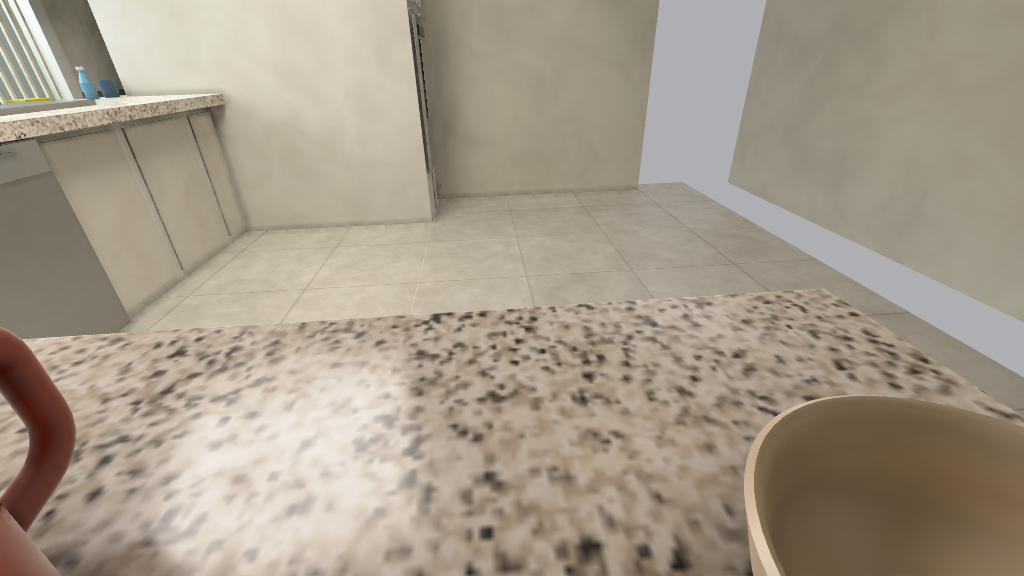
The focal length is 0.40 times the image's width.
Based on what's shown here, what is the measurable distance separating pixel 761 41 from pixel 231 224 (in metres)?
4.254

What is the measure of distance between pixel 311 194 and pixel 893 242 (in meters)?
3.682

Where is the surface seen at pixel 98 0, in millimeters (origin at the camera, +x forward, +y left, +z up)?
(2447, 2369, 1647)

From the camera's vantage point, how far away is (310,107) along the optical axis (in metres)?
2.793

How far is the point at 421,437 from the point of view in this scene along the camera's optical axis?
18.3 centimetres

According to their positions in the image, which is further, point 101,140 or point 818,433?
point 101,140

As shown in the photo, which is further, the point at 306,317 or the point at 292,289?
the point at 292,289

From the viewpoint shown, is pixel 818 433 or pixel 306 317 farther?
pixel 306 317

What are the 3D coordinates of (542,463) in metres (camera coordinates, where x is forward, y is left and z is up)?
(0.170, -0.012, -0.070)

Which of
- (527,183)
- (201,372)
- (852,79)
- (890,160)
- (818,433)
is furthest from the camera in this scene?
(527,183)

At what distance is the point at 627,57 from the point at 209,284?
331.0 cm

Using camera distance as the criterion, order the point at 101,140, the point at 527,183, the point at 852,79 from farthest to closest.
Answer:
the point at 527,183, the point at 852,79, the point at 101,140

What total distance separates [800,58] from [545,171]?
198.9cm

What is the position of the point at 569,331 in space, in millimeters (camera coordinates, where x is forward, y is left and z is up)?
(252, -34, -26)

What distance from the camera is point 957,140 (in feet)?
6.819

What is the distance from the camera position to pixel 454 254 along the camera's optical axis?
267.2 cm

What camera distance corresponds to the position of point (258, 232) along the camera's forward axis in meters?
3.114

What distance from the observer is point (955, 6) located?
205.3 cm

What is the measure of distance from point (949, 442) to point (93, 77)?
4.162m

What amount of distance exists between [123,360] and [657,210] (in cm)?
344.6

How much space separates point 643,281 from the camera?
7.512ft

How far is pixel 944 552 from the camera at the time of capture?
0.126 m

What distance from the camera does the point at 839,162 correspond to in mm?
2765
